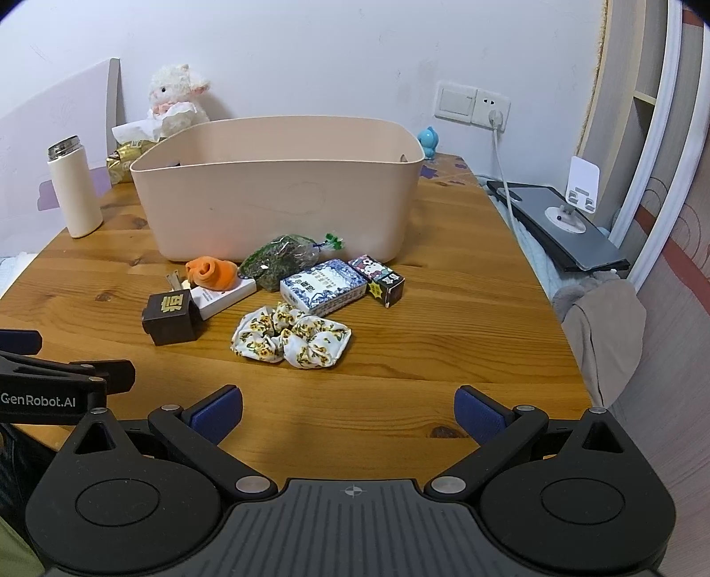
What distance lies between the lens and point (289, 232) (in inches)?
11.87

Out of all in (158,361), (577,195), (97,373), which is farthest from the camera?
(577,195)

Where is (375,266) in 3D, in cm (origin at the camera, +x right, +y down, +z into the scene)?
(2.2, -4.2, 31.1)

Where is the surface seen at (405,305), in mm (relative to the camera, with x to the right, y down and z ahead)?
(50, -5, 311)

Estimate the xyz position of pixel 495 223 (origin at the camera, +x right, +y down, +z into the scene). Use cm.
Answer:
(21.4, -13.2, 45.6)

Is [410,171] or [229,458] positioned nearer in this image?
[229,458]

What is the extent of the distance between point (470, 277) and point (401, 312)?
4.17 inches

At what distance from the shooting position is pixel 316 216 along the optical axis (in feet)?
0.95

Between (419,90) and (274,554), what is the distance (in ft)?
2.59

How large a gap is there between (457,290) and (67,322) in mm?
427

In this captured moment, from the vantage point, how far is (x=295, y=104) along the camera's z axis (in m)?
0.64

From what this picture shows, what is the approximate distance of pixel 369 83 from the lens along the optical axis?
1.981 feet

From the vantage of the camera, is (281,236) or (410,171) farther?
(281,236)

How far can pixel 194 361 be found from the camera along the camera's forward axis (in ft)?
0.81

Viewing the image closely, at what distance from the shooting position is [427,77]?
0.58 m

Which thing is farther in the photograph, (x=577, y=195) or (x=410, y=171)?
(x=577, y=195)

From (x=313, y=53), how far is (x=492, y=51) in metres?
0.40

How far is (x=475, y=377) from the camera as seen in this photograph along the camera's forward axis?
0.836ft

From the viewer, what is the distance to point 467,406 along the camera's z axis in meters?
0.12

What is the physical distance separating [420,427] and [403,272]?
0.18 m

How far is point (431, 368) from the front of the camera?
0.26 metres

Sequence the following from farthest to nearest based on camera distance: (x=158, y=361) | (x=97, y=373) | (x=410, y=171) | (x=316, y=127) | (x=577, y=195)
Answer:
(x=577, y=195), (x=316, y=127), (x=410, y=171), (x=158, y=361), (x=97, y=373)

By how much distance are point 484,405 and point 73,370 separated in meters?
0.18
